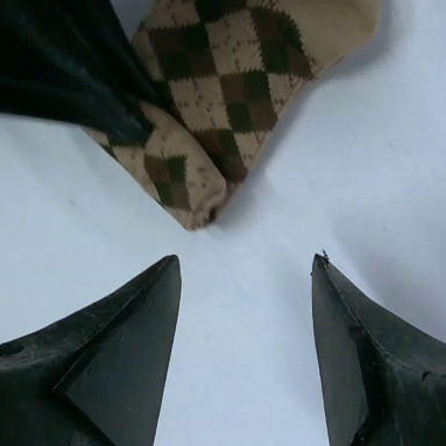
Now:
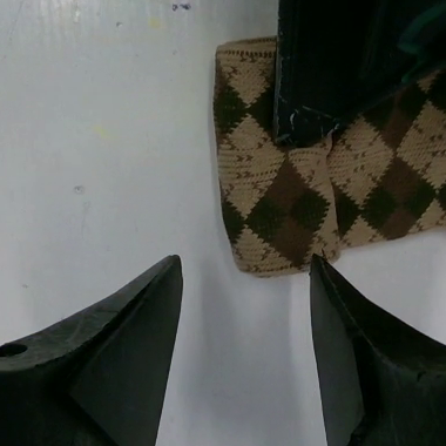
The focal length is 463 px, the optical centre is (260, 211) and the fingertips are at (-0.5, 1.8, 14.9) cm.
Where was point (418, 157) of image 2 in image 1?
[228, 63]
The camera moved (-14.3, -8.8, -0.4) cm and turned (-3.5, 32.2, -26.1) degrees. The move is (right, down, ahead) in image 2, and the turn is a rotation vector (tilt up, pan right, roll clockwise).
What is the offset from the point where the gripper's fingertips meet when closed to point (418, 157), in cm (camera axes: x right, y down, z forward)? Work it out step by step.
Match in image 1: (228, 63)
Lens distortion: small
Without the rotation = (228, 63) rotated by (3.5, -32.2, 26.1) degrees = (30, -64)
Parallax in x = 30 - 418 = -388 px
Pixels from centre = 30 - 260 = -230 px
Depth = (focal length · move right - pixels from centre · move ahead) / parallax = (463 · (-14.3) - (-230) · (-0.4)) / (-388) = (-6620.9 - 92) / (-388) = -6712.9 / (-388) = 17.3 cm
Right of the camera = (x - centre x) · depth / focal length = (418 - 260) · 17.3 / 463 = 5.9 cm
Down from the camera = (y - centre y) · depth / focal length = (157 - 211) · 17.3 / 463 = -2.0 cm
Offset = (right, down, depth) - fingertips = (5.9, -2.0, 17.3) - (-0.5, 1.8, 14.9) = (6.4, -3.8, 2.4) cm
Between the fingers? no
